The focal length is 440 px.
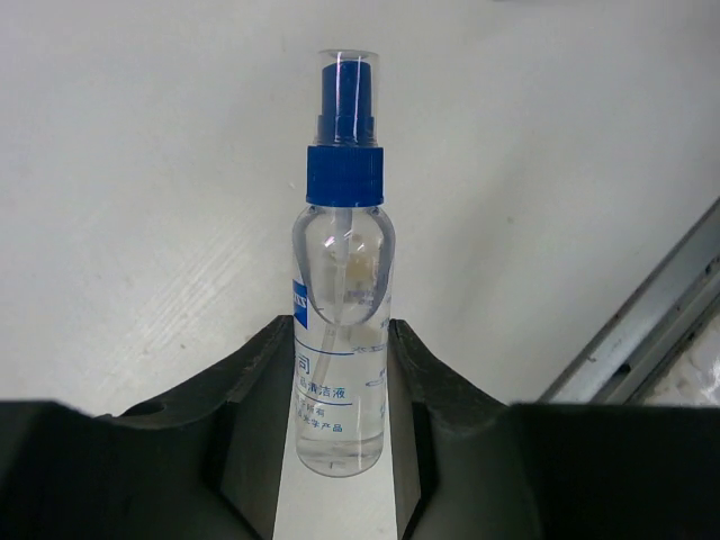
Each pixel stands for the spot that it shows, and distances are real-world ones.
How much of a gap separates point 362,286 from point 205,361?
0.191 metres

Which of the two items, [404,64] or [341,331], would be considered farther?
[404,64]

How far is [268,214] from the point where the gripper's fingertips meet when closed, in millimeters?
166

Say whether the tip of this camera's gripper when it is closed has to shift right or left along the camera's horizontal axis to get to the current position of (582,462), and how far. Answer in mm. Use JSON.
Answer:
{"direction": "right", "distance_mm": 22}

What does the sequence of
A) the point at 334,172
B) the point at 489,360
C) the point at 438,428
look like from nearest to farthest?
the point at 438,428
the point at 334,172
the point at 489,360

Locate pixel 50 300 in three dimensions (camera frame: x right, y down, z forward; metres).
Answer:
(-0.206, 0.016, 0.293)

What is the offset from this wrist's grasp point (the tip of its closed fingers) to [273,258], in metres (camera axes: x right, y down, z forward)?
(-0.049, -0.030, 0.144)

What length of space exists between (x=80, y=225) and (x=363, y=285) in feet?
0.824

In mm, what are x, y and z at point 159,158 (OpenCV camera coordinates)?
(-134, -82, 299)

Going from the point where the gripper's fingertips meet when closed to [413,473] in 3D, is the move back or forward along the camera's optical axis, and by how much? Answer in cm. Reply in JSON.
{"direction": "back", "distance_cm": 7.3}

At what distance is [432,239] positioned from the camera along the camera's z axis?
293 millimetres

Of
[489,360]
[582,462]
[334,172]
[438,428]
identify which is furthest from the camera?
[489,360]

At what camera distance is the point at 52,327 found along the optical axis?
292mm

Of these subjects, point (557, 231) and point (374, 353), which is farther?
point (557, 231)

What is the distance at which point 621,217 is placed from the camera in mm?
293

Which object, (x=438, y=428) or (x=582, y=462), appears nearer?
(x=582, y=462)

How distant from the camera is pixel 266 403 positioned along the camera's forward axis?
100 millimetres

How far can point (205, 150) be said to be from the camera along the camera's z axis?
299 millimetres

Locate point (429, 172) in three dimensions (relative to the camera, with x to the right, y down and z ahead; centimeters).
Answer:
(5.0, -7.0, 29.6)

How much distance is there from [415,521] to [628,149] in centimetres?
30.9

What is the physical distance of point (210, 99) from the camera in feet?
0.989

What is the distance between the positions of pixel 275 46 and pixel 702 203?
31.1 cm

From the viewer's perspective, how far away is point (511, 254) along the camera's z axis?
29.2 centimetres

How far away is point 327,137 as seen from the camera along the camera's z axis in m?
0.126

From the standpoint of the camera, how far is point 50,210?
0.297 meters

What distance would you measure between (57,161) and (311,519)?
29.5 centimetres

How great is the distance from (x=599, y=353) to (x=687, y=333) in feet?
0.203
